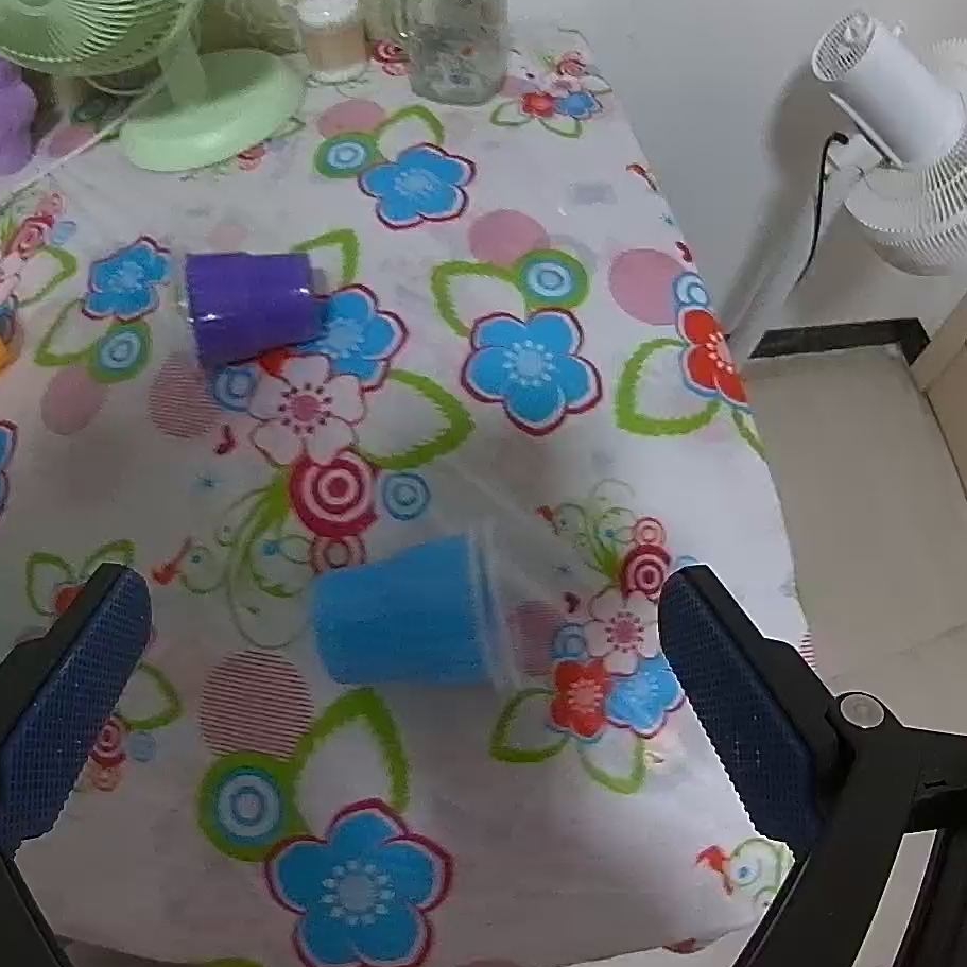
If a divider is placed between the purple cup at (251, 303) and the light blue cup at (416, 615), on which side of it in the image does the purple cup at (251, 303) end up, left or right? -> left
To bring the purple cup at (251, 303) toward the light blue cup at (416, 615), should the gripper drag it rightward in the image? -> yes
